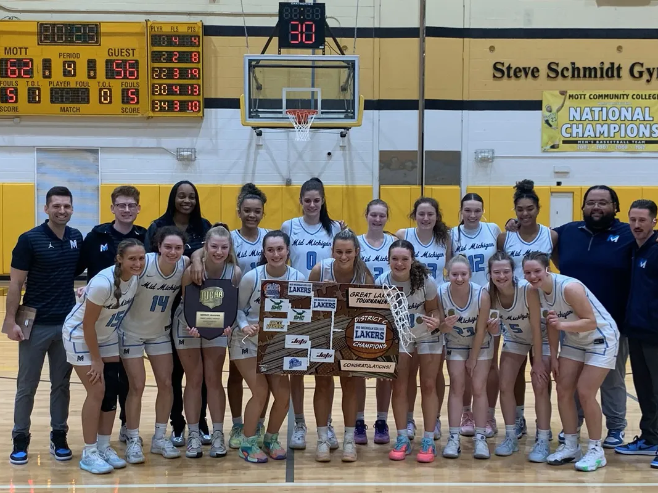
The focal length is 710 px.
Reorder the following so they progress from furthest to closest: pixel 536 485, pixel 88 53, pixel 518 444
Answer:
pixel 88 53
pixel 518 444
pixel 536 485

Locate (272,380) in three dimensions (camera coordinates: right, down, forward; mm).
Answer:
(-368, 871, 4602)

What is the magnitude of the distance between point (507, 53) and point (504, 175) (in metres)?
2.49

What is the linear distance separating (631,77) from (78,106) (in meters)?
11.1

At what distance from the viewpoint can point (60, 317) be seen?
4.60 meters

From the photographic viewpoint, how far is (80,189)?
47.7 ft

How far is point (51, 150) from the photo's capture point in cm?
1456

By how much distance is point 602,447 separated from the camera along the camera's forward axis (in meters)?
4.68

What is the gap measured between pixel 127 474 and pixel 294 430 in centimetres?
116

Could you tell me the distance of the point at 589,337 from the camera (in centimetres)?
446

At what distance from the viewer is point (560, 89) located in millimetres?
14460

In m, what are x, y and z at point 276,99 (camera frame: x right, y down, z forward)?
(-0.88, -2.46, 11.87)

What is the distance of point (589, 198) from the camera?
4.94 meters

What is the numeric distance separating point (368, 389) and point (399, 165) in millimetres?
8429

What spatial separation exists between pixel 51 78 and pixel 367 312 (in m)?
11.3

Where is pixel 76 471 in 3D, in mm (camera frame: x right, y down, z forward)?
(-1557, 1389, 4404)

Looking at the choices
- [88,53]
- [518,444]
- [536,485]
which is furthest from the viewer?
[88,53]

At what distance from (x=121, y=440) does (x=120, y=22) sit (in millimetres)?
10659

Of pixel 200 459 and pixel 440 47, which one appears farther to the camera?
pixel 440 47

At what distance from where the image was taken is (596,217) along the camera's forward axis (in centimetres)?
491

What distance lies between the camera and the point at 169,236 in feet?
14.7

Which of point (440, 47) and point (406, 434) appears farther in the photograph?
point (440, 47)

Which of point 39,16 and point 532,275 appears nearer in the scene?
point 532,275
